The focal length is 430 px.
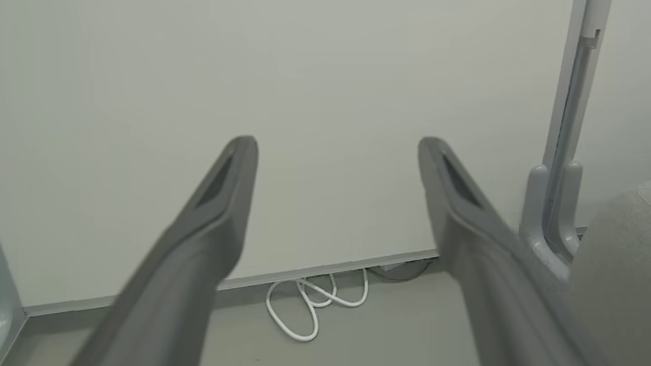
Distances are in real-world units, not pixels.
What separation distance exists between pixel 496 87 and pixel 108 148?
629mm

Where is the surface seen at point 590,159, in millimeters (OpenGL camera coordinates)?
(535, 46, -824)

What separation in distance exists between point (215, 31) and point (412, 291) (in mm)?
606

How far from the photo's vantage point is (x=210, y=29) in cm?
58.2

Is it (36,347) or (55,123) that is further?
(36,347)

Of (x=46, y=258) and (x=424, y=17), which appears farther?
(x=46, y=258)

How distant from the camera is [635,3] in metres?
0.67

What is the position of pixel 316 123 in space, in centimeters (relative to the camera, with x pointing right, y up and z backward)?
(-1.4, 9.6, -67.8)

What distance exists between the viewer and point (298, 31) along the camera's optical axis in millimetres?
603

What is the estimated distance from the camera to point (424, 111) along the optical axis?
70.2 cm

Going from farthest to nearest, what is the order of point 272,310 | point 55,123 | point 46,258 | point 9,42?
1. point 272,310
2. point 46,258
3. point 55,123
4. point 9,42

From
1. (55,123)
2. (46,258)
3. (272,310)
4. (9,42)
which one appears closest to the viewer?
(9,42)

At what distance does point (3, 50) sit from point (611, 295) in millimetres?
855

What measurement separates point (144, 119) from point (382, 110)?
0.36 m

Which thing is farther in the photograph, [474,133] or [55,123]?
[474,133]

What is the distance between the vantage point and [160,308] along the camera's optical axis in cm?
6.8

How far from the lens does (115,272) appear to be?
74.5cm

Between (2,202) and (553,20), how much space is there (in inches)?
35.96

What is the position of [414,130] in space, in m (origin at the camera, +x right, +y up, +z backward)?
(0.152, 0.090, -0.714)

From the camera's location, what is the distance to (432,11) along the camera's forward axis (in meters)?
0.62

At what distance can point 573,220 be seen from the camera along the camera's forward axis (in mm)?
874

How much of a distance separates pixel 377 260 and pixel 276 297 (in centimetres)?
20.6

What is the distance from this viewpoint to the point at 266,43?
1.981ft
